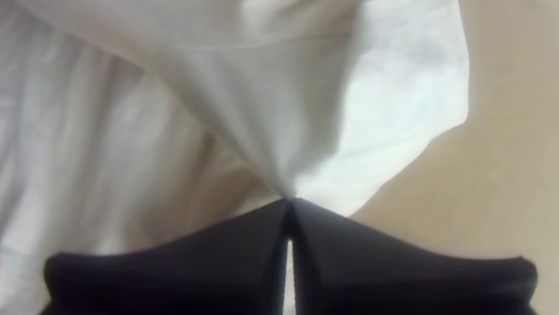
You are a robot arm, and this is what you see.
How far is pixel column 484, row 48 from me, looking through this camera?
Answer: 23.5 cm from the camera.
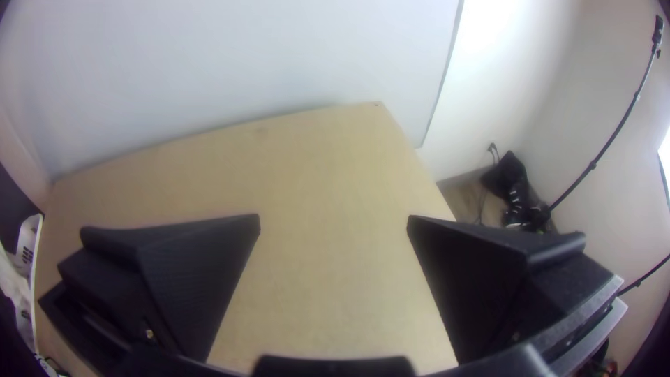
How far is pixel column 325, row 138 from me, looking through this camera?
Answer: 51.2 cm from the camera.
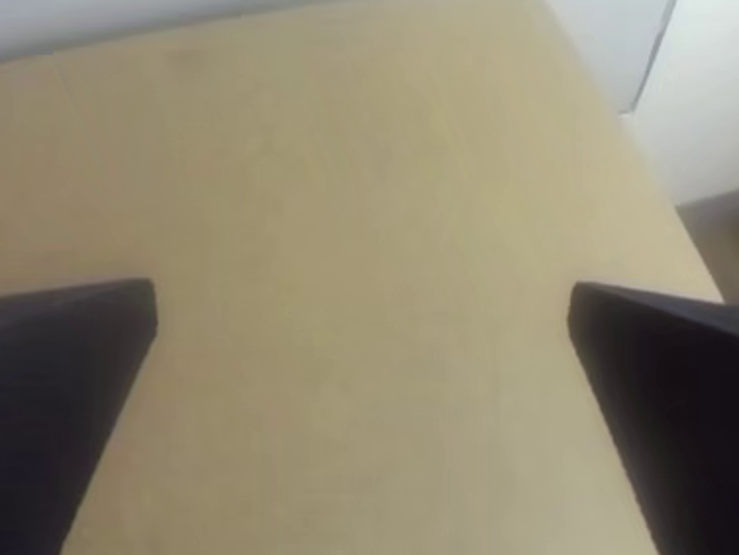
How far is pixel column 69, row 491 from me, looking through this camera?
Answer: 8.3 cm from the camera.
